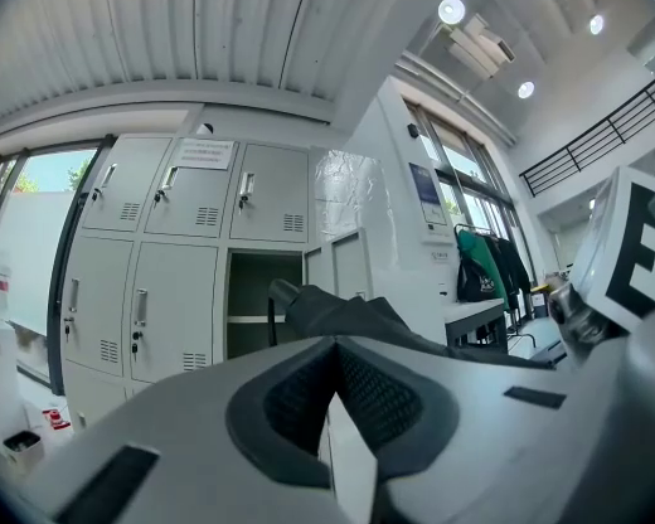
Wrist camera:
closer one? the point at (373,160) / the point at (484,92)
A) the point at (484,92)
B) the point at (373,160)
B
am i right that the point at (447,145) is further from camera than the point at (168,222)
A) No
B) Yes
B
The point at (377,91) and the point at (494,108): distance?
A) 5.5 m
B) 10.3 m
A
